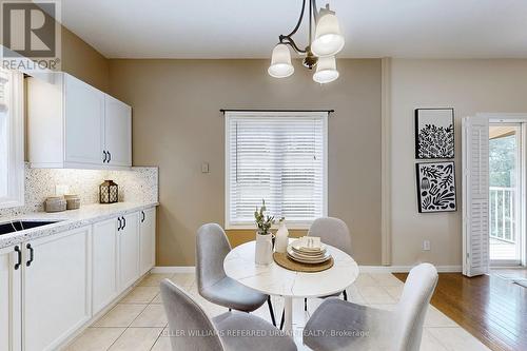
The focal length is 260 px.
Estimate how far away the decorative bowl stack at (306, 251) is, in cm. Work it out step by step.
Endpoints: (286, 251), (328, 251)
Real span ≈ 25.4 cm
Span in the image = 328 - 286 = 42 px
Distance = focal length * real span / span in the image = 260 * 25.4 / 42 = 157.2 cm
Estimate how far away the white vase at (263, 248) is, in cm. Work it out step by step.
Endpoints: (264, 234), (263, 265)
Real span ≈ 18.1 cm
Span in the image = sqrt((264 - 263)^2 + (265 - 234)^2) = 31 px
Distance = focal length * real span / span in the image = 260 * 18.1 / 31 = 151.8 cm
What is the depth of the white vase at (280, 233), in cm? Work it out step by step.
Endpoints: (284, 219), (280, 252)
Real span ≈ 22.8 cm
Span in the image = sqrt((284 - 280)^2 + (252 - 219)^2) = 33 px
Distance = focal length * real span / span in the image = 260 * 22.8 / 33 = 179.6 cm
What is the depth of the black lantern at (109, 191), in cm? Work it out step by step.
Endpoints: (108, 179), (108, 203)
Real span ≈ 29.0 cm
Span in the image = 203 - 179 = 24 px
Distance = focal length * real span / span in the image = 260 * 29.0 / 24 = 314.2 cm
